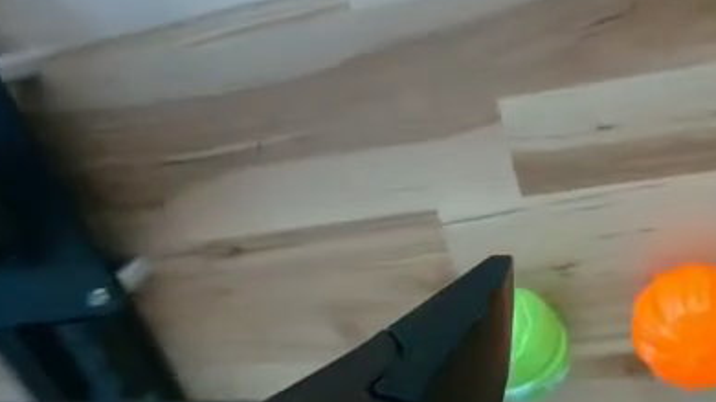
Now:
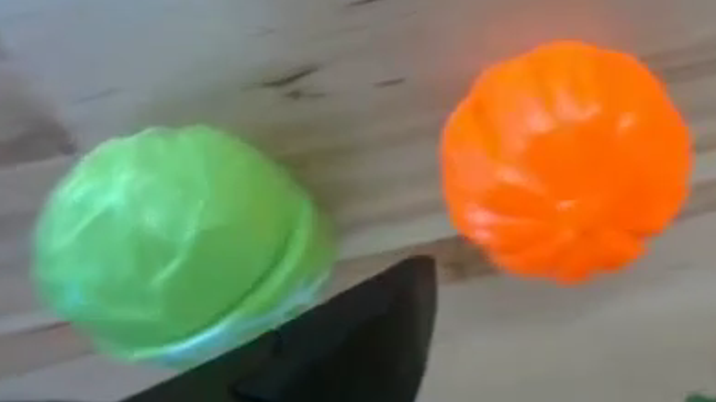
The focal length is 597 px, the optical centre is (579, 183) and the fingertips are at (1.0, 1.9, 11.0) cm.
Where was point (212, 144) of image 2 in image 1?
[529, 299]
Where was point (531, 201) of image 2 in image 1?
[673, 345]
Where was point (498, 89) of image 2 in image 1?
[662, 288]
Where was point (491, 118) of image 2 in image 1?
[657, 302]
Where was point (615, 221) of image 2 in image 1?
[713, 361]
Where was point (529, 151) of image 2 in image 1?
[674, 321]
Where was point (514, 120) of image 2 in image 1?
[669, 305]
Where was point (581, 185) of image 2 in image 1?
[698, 342]
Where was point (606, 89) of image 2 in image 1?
[714, 296]
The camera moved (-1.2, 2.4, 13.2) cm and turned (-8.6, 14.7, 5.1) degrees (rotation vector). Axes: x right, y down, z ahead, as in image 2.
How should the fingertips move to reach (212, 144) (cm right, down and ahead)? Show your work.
Same point in image 1: (529, 299)
Lens distortion: small
With the camera's turn undone = (529, 299) rotated by (8.6, -14.7, -5.1) degrees = (377, 222)
Disparity in x = 377 − 212 = 165 px
Pixels from centre = 377 − 579 = -202 px
Depth = (focal length × move right − pixels from centre × move ahead) ÷ disparity = (597 × (-1.2) − (-202) × 13.2) ÷ 165 = (-716.4 − (-2666.4)) ÷ 165 = 1950 ÷ 165 = 11.8 cm
Right of the camera = (x − centre x) × depth ÷ focal length = (212 − 579) × 11.8 ÷ 597 = -7.3 cm
Down from the camera = (y − centre y) × depth ÷ focal length = (144 − 183) × 11.8 ÷ 597 = -0.8 cm
From the fingertips = (right, down, depth) − fingertips = (-7.3, -0.8, 11.8) − (1.0, 1.9, 11.0) = (-8.3, -2.7, 0.8) cm
Between the fingers? no
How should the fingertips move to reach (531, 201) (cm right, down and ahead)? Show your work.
Same point in image 1: (673, 345)
Lens distortion: small
With the camera's turn undone = (673, 345) rotated by (8.6, -14.7, -5.1) degrees = (528, 249)
Disparity in y = 249 − 201 = 48 px
Pixels from centre = 249 − 183 = 66 px
Depth = (focal length × move down − pixels from centre × move ahead) ÷ disparity = (597 × 2.4 − 66 × 13.2) ÷ 48 = (1432.8 − 871.2) ÷ 48 = 561.6 ÷ 48 = 11.7 cm
Right of the camera = (x − centre x) × depth ÷ focal length = (531 − 579) × 11.7 ÷ 597 = -0.9 cm
Down from the camera = (y − centre y) × depth ÷ focal length = (201 − 183) × 11.7 ÷ 597 = 0.4 cm
From the fingertips = (right, down, depth) − fingertips = (-0.9, 0.4, 11.7) − (1.0, 1.9, 11.0) = (-1.9, -1.5, 0.7) cm
Between the fingers? maybe
